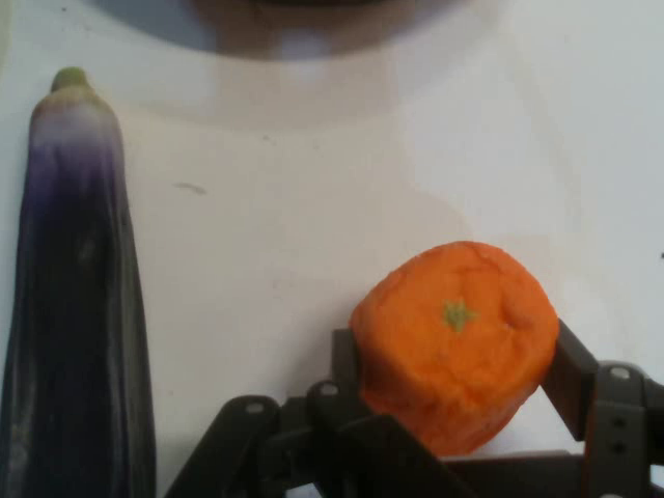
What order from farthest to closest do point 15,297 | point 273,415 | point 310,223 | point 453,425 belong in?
1. point 310,223
2. point 15,297
3. point 453,425
4. point 273,415

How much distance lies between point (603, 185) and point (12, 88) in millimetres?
232

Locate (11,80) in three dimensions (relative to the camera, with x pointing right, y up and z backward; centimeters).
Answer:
(-12.1, 6.4, -24.0)

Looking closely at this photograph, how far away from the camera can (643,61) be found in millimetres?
272

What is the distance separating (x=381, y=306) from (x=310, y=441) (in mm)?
42

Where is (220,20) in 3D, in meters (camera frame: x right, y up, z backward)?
(-0.045, 0.093, -0.256)

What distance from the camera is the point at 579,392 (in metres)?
0.144

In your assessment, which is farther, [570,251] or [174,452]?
[570,251]

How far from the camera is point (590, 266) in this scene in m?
0.242

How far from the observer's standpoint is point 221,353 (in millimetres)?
218

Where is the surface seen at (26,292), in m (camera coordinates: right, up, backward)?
(-0.091, -0.013, -0.188)

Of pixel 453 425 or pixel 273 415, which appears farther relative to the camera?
pixel 453 425

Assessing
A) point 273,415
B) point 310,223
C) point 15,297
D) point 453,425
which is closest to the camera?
point 273,415

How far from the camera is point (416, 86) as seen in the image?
0.257m

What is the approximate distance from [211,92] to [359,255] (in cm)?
8.7

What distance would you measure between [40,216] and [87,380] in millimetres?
55

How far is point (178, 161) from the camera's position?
23.7cm

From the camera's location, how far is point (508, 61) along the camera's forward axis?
0.265 m

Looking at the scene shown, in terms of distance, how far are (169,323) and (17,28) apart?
133 millimetres

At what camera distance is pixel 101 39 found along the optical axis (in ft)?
0.814

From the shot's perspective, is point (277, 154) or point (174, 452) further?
point (277, 154)

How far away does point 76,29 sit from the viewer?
0.248 meters

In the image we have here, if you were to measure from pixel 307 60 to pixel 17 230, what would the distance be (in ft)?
0.416
